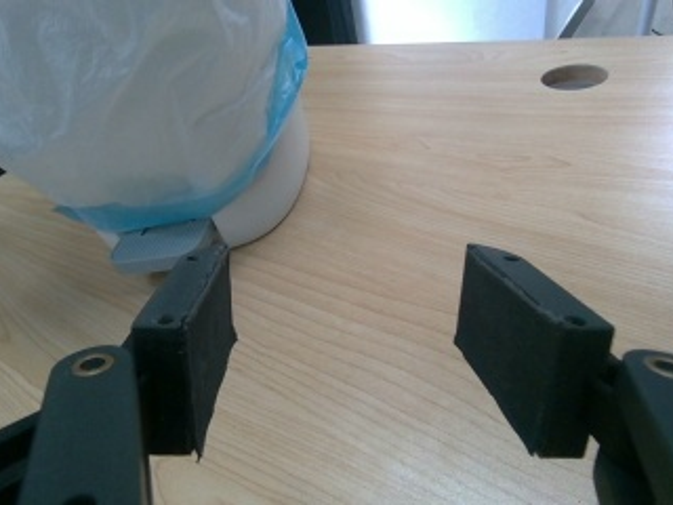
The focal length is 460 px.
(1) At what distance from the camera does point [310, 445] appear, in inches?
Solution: The depth is 8.0 inches.
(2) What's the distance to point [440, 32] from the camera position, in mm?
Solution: Close to 1750 millimetres.
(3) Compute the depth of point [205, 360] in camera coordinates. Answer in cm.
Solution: Point [205, 360] sits about 8.0 centimetres away.
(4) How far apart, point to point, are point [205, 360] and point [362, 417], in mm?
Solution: Straight line: 143 millimetres.
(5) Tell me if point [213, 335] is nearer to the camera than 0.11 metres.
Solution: Yes.
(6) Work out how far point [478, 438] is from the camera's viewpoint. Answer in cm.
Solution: Depth: 19.1 centimetres.
